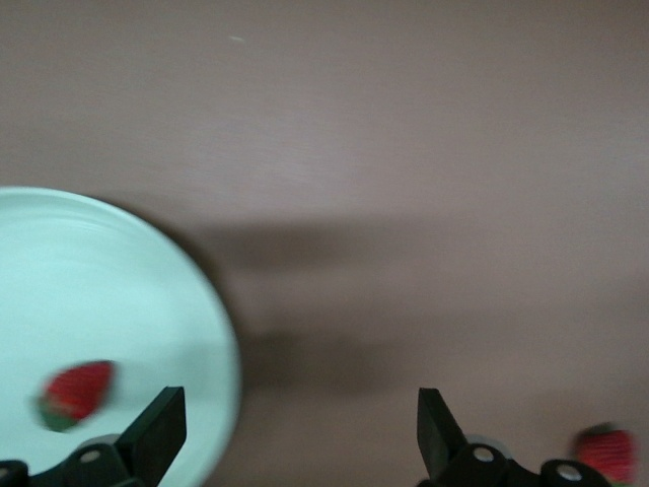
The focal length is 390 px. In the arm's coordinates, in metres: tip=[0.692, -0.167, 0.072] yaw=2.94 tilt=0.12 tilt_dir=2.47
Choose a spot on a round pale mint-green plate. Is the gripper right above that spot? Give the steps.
Round pale mint-green plate: at (97, 286)
Going straight down, the gripper lands at: (296, 330)
Offset right in the picture ~ -0.111 m
Offset up in the picture ~ 0.034 m
Picture right, in the arm's axes = (cos(yaw), sin(yaw)) = (cos(2.94), sin(2.94)) = (-0.980, 0.200)
Picture up, in the arm's axes = (-sin(yaw), cos(yaw)) = (-0.200, -0.980)
Move = offset right * picture right + offset up * picture up = -0.111 * (-0.980, 0.200) + 0.034 * (-0.200, -0.980) = (0.102, -0.056) m
Target = tip + move = (0.692, -0.167) + (0.102, -0.056) = (0.794, -0.223) m
Distance to move = sqrt(0.102**2 + (-0.056)**2) = 0.116 m
Lined up (within 0.02 m)? 0.116 >= 0.02, so no
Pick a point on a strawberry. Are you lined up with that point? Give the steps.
Strawberry: at (73, 395)
Going straight down, the gripper lands at: (296, 330)
Offset right in the picture ~ -0.119 m
Offset up in the picture ~ -0.018 m
Picture right, in the arm's axes = (cos(yaw), sin(yaw)) = (cos(2.94), sin(2.94)) = (-0.980, 0.200)
Picture up, in the arm's axes = (-sin(yaw), cos(yaw)) = (-0.200, -0.980)
Move = offset right * picture right + offset up * picture up = -0.119 * (-0.980, 0.200) + (-0.018) * (-0.200, -0.980) = (0.120, -0.006) m
Target = tip + move = (0.692, -0.167) + (0.120, -0.006) = (0.812, -0.173) m
Distance to move = sqrt(0.120**2 + (-0.006)**2) = 0.120 m
Lined up (within 0.02 m)? 0.120 >= 0.02, so no
